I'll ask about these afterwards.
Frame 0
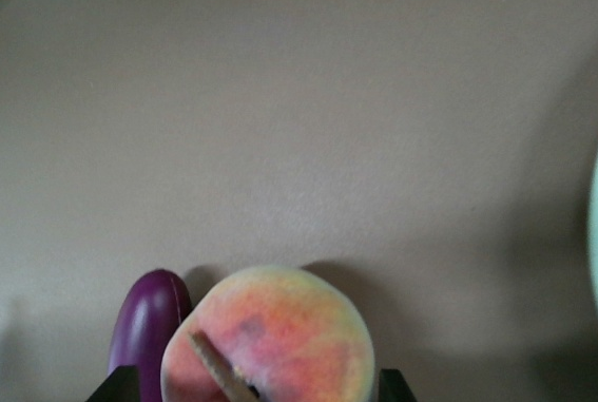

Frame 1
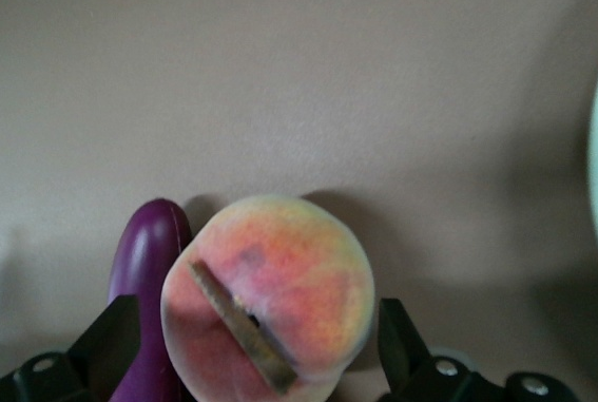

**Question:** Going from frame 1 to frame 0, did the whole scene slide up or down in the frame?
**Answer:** down

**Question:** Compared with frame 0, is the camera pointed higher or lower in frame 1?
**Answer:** lower

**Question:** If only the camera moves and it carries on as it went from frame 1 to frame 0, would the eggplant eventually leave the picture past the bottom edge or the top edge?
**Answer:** the bottom edge

